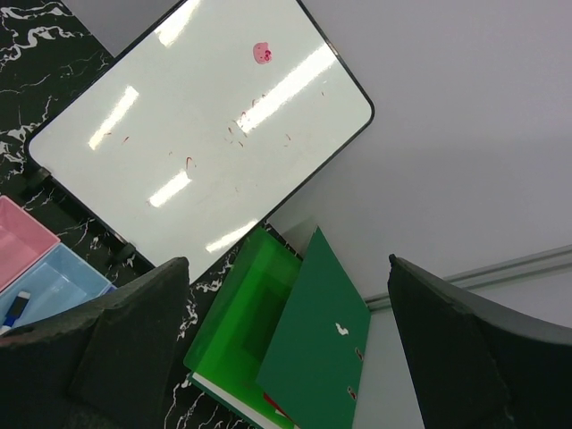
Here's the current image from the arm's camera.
how far behind the surface at (188,161), depth-wise, is the surface at (321,216)?
[1] 6.0 cm
[2] 40.9 cm
[3] 21.6 cm
[4] 11.4 cm
Answer: [3]
how far behind the surface at (270,15), depth-wise, is the surface at (496,214)?
[1] 10.4 cm
[2] 7.2 cm
[3] 3.4 cm
[4] 4.9 cm
Answer: [1]
how far behind the surface at (76,96), depth-wise, is the surface at (525,310)?
[1] 20.1 cm
[2] 11.5 cm
[3] 6.6 cm
Answer: [2]
